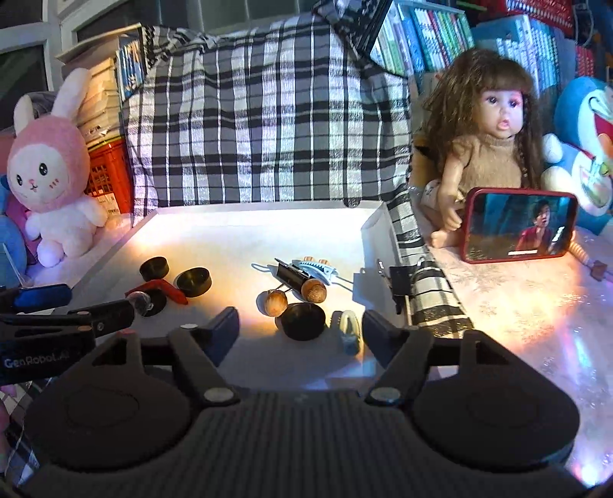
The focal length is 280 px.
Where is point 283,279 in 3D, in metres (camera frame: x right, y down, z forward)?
(-0.017, 0.032, 0.252)

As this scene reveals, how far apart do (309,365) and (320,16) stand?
39.2cm

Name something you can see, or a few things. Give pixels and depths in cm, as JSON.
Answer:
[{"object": "black binder clip", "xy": [291, 277], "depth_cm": 24.5}, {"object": "red-cased phone", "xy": [521, 230], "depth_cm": 23.8}, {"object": "doll", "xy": [487, 153], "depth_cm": 27.5}, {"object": "light blue hair clip", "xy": [316, 268], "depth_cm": 25.3}]

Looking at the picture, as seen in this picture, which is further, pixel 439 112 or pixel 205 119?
pixel 205 119

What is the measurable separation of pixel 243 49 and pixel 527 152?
389 mm

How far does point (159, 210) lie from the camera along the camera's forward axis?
0.35 meters

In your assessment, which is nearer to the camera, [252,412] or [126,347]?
[252,412]

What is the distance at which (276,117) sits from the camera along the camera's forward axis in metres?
0.33

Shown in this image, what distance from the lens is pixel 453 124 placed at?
27.7 cm

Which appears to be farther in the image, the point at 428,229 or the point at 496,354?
the point at 428,229

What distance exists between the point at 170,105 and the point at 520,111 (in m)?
0.45

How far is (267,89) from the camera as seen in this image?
323 mm

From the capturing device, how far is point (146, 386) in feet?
0.17

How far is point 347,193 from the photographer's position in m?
0.34

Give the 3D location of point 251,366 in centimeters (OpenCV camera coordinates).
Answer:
(-3.6, 8.6, 18.6)

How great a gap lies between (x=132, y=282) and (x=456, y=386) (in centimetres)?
31.4

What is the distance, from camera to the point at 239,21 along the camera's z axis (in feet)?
1.70

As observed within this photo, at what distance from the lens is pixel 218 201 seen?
0.36m
